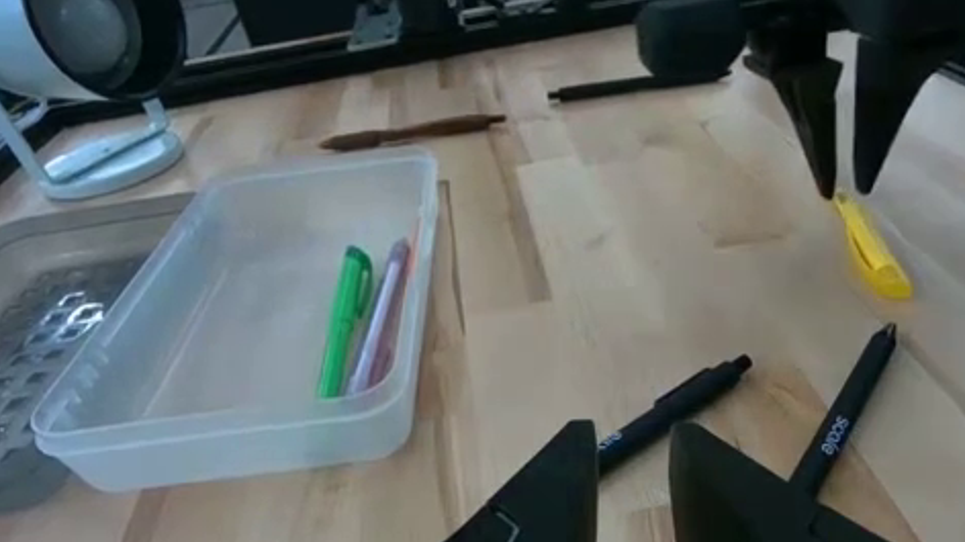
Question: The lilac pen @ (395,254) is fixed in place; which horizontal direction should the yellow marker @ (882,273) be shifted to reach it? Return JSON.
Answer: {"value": "left"}

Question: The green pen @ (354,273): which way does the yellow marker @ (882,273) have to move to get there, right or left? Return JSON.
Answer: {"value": "left"}

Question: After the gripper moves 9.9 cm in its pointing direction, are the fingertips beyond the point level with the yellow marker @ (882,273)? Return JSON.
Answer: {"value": false}

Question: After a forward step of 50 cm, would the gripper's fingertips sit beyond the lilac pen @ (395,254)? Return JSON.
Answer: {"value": true}

